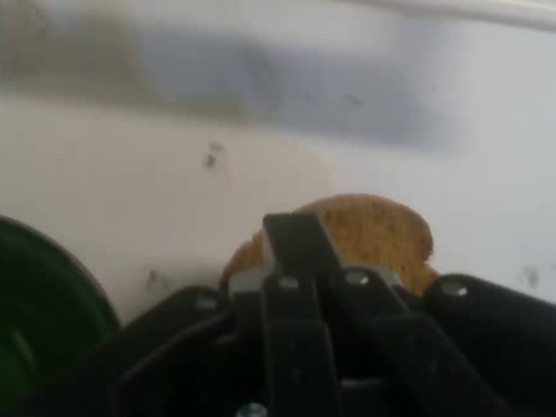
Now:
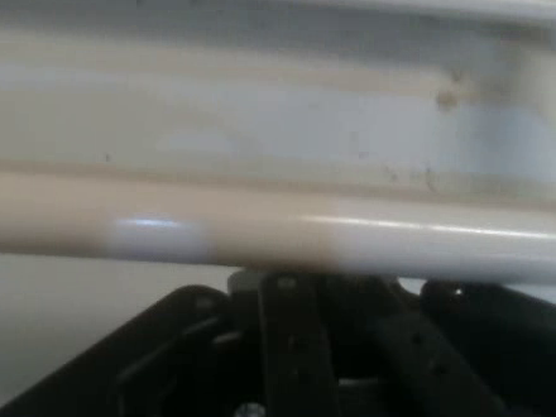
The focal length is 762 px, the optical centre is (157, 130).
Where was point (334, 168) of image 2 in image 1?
out of view
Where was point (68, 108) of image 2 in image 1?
out of view
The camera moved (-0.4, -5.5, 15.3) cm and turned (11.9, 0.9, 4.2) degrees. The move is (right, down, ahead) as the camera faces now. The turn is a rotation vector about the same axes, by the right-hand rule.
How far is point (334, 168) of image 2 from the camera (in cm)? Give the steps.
Same point in image 1: out of view, so can't triangulate
Estimated depth ≈ 34.3 cm
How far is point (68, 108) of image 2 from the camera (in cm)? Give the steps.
Same point in image 1: out of view, so can't triangulate
Estimated depth ≈ 34.5 cm
